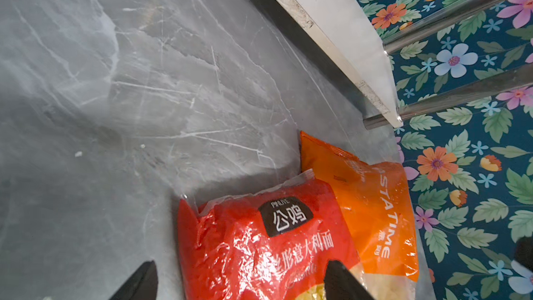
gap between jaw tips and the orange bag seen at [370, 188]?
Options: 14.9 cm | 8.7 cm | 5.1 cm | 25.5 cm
25.5 cm
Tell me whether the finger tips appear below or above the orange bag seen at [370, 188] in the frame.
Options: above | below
below
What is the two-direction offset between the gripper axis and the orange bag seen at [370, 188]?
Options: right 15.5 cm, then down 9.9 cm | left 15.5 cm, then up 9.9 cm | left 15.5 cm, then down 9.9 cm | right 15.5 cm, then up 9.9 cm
right 15.5 cm, then down 9.9 cm
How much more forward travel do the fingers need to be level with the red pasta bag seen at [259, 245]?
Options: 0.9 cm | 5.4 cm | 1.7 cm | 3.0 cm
5.4 cm
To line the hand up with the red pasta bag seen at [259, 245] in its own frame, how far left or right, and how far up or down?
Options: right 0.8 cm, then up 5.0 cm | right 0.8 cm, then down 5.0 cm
right 0.8 cm, then down 5.0 cm
